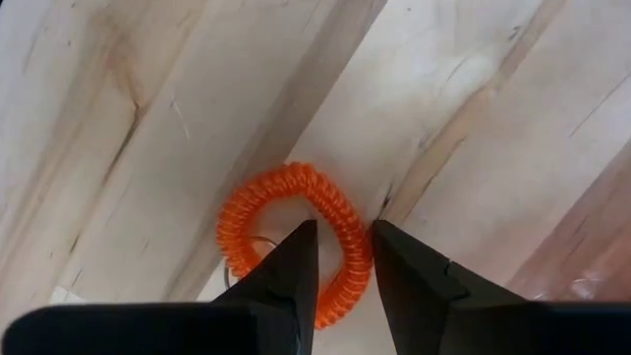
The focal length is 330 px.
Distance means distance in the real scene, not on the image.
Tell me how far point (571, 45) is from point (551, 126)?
2.2 centimetres

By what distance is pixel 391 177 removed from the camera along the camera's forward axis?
0.10 m

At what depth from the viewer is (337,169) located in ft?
0.31

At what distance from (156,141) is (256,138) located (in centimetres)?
2.9

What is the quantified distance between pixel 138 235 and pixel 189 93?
0.05 metres

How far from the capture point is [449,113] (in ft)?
0.30

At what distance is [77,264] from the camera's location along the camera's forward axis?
0.339 ft

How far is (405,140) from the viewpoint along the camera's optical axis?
0.306ft

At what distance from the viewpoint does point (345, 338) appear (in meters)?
0.11

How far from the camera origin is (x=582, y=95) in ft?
0.29

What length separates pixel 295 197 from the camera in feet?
0.31

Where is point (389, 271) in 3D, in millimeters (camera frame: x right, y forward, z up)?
(19, 87, -25)

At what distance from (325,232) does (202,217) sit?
3.7 cm

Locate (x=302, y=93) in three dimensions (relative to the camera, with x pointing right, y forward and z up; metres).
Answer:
(-0.003, 0.090, 0.023)

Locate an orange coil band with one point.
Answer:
(341,212)
